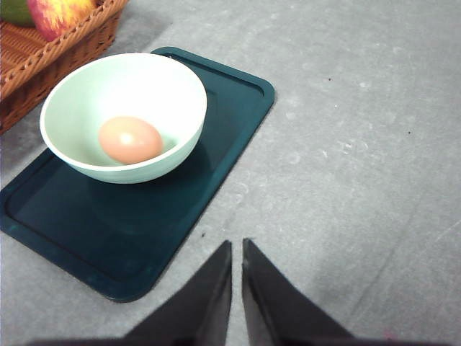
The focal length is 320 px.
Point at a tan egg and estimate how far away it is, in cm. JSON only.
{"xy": [131, 140], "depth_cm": 27.0}
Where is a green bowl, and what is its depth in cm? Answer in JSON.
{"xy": [166, 87], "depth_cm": 30.7}
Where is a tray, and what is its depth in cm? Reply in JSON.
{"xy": [216, 166], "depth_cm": 31.0}
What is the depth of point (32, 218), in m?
0.277
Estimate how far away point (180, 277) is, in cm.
25.5
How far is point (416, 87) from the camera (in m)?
0.379
